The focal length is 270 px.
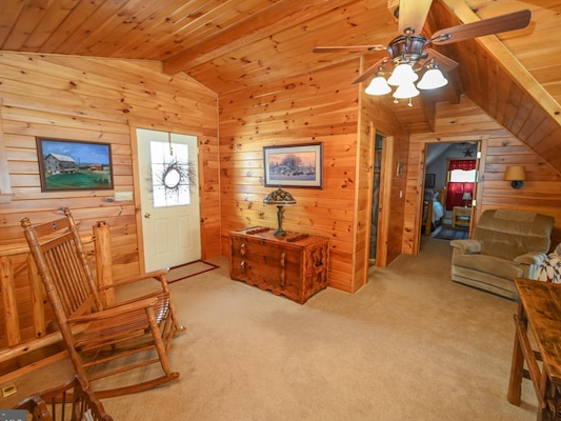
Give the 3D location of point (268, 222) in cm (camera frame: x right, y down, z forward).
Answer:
(-16, 17, 381)

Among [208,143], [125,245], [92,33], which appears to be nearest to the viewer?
[92,33]

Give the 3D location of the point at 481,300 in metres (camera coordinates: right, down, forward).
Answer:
(2.25, 1.00, 2.88)

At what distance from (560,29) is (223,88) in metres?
3.67

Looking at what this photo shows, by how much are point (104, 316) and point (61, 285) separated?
43 cm

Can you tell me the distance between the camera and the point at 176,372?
6.21 feet

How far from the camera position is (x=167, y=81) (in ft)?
12.1

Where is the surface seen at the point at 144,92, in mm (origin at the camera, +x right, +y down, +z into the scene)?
(-1746, -1533, 3499)

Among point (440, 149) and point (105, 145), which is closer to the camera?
point (105, 145)

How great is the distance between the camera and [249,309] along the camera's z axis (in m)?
2.74

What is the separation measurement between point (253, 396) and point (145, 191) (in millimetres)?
2919

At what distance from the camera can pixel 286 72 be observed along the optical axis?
10.7 ft

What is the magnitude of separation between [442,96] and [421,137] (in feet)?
2.50

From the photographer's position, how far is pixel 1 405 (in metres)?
1.69

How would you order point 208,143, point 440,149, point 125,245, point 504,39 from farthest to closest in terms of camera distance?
point 440,149
point 208,143
point 125,245
point 504,39

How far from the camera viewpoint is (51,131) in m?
2.88

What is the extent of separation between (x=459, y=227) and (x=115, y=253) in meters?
7.44

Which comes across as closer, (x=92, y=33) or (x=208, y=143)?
(x=92, y=33)

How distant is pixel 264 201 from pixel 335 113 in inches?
51.3

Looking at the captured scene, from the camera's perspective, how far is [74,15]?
208cm

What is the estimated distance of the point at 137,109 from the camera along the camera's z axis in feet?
11.4

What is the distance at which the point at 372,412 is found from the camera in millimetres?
1548

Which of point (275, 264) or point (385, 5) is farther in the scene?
point (275, 264)
